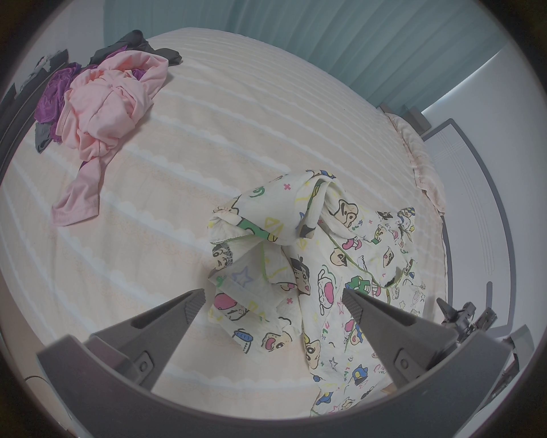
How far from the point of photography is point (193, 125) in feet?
0.661

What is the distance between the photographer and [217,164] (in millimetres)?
196

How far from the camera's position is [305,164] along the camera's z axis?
0.255 m

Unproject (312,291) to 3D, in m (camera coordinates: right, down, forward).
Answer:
(0.050, 0.091, 0.171)

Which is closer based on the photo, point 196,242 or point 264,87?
point 196,242

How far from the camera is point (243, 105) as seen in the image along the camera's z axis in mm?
255

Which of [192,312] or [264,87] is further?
[264,87]

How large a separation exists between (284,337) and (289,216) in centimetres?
14.4

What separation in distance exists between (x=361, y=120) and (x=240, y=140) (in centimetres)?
56.5

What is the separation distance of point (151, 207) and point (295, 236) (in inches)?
6.82

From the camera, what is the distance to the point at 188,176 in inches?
6.91

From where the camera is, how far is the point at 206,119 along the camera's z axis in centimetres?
21.4

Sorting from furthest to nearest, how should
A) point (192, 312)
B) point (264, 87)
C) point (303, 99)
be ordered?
point (303, 99), point (264, 87), point (192, 312)

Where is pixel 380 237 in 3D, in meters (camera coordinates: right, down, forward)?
(0.217, 0.037, 0.253)

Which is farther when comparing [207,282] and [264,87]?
[264,87]

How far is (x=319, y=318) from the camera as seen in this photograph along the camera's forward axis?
6.76 inches

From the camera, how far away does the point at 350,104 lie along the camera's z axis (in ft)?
1.710

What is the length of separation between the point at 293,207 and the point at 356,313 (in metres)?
0.103

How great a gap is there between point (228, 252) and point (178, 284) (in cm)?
6.6

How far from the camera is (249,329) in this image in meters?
0.130

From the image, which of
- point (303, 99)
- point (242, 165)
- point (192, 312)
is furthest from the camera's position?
point (303, 99)

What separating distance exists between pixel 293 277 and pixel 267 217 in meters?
0.076

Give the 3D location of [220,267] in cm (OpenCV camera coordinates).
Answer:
(-5.8, 5.4, 15.5)
